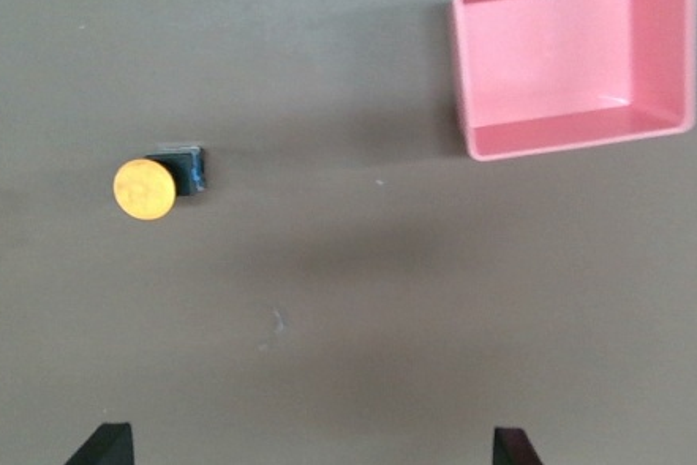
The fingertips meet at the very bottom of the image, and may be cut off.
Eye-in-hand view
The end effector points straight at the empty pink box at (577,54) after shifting 17.1 cm right and 14.7 cm up.
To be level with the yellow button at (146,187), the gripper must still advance 22.5 cm.
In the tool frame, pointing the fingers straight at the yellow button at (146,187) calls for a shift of 12.0 cm left and 5.5 cm up.
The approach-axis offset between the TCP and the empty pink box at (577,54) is 29.4 cm.
